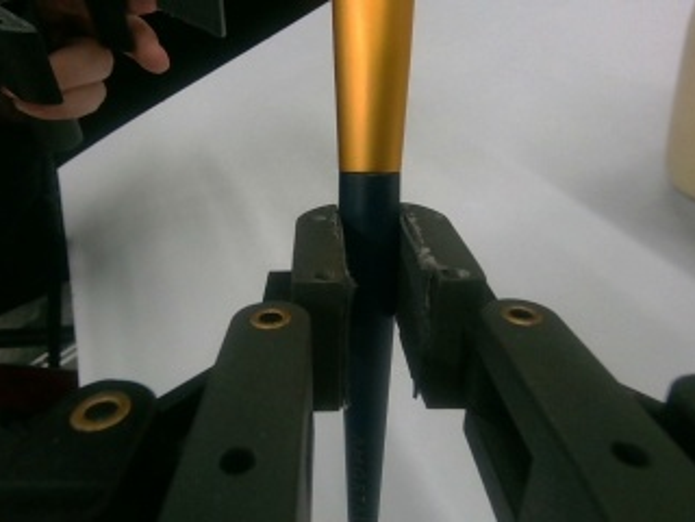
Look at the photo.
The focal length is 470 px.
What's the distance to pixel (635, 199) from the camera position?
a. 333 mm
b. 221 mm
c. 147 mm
b
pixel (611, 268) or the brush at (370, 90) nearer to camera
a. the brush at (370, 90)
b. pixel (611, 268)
a
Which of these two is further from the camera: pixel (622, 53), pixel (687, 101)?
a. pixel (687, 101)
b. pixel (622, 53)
b
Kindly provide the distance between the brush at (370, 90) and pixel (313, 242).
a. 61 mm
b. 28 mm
b
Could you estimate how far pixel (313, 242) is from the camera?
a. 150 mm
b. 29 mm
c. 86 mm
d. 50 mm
c
